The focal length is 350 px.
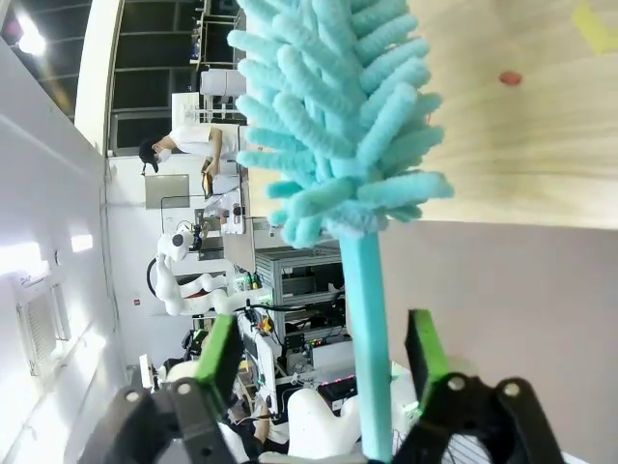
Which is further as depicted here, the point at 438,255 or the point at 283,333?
the point at 283,333

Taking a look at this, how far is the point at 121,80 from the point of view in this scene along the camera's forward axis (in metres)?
4.987

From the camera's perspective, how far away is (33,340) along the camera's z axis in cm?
201.3

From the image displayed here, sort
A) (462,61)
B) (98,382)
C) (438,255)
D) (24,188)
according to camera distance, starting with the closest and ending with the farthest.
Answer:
1. (462,61)
2. (438,255)
3. (24,188)
4. (98,382)

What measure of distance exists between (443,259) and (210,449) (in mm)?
683

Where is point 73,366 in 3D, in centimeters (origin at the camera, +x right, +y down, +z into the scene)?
(-245.3, 135.7, 289.6)

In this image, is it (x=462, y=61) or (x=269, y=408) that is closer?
(x=462, y=61)

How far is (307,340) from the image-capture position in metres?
2.468

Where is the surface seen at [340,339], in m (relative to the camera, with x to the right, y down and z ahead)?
(0.243, 0.763, 2.516)

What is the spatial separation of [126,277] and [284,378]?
4.520 meters

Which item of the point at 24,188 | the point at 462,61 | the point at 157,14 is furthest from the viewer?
the point at 157,14

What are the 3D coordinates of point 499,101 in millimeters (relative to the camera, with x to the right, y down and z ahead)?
(117, -82, 179)

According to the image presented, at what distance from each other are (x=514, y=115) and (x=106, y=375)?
565.2cm

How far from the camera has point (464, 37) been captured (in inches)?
7.59

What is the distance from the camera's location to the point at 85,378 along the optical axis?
3209mm

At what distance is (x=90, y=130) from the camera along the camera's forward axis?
471.9 centimetres

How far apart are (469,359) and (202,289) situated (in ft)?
6.409

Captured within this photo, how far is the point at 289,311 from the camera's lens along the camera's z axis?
2.311 m

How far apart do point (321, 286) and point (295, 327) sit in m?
0.390

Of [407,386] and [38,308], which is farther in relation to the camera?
[38,308]

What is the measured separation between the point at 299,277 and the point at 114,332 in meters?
4.649

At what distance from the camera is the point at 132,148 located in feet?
17.279

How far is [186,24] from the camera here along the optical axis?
205.36 inches
